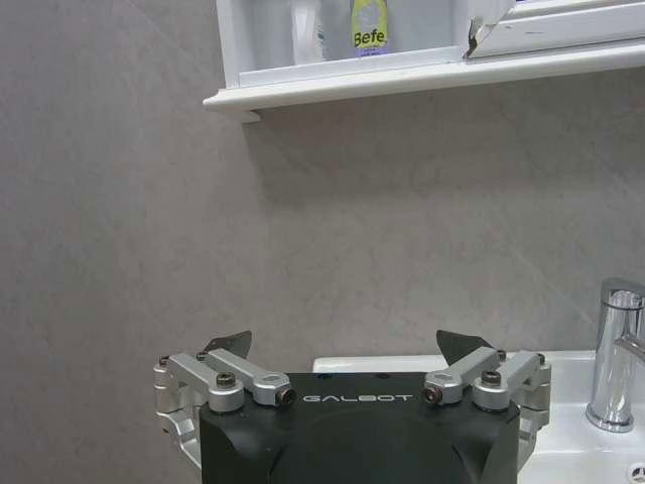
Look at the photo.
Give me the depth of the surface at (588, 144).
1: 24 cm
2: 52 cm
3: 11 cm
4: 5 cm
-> 2
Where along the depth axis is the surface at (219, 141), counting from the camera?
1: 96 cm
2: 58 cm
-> 2
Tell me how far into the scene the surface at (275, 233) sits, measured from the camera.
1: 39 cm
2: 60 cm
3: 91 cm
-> 2
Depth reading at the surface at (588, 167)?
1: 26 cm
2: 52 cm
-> 2
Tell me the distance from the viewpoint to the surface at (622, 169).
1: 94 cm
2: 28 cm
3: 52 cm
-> 3
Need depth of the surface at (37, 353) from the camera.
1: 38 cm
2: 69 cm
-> 2
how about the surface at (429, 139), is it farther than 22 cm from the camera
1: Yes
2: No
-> 1
